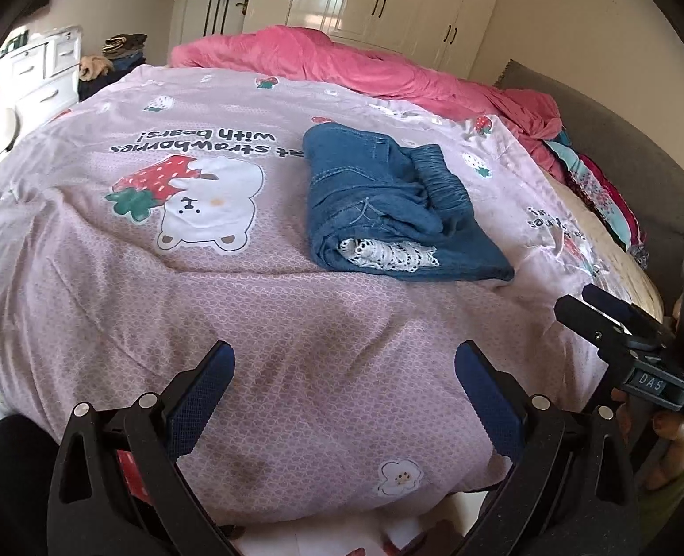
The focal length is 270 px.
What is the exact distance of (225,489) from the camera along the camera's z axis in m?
0.10

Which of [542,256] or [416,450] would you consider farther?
[542,256]

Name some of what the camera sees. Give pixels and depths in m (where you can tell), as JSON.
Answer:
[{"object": "rumpled pink duvet", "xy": [343, 59], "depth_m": 0.638}, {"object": "grey headboard", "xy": [609, 134]}, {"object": "pink strawberry-and-bear bed cover", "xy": [122, 289], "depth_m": 0.129}]

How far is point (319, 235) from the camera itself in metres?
0.16

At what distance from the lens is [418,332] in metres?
0.17

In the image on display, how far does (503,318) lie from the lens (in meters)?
0.18

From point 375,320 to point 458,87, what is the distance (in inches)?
42.25

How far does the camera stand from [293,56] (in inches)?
22.88

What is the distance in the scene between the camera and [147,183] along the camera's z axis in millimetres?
193

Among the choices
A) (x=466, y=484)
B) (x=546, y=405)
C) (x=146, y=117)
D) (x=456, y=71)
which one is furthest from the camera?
(x=456, y=71)

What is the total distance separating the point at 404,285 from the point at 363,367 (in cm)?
7.0

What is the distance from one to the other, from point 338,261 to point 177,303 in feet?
0.34

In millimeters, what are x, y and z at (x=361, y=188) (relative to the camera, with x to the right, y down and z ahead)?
(12, -57, 167)

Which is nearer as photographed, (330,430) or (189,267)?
(330,430)

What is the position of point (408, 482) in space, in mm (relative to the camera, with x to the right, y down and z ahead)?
(38, 117, 120)

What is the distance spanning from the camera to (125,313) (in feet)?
0.40

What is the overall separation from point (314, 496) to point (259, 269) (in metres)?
0.14

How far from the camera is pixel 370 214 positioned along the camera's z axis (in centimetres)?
15.7
